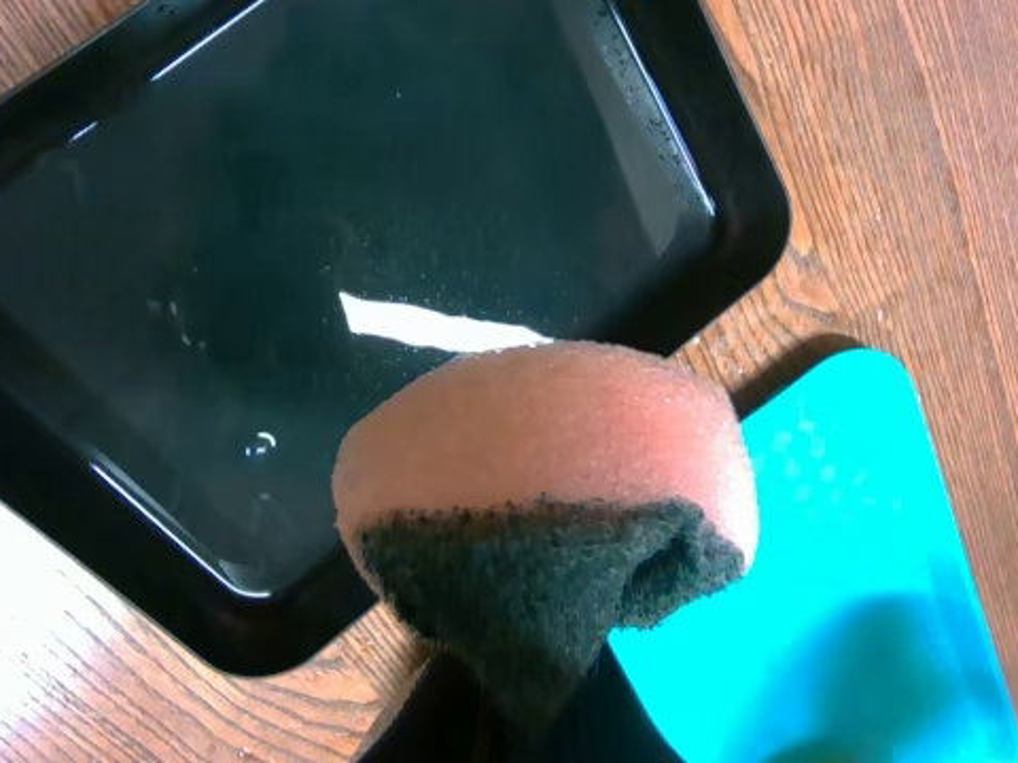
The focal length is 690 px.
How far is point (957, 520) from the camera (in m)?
0.417
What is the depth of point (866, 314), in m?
0.348
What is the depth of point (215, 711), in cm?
28.1
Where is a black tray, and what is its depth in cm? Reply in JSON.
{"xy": [141, 263], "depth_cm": 22.8}
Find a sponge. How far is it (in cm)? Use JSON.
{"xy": [546, 488], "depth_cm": 6.8}
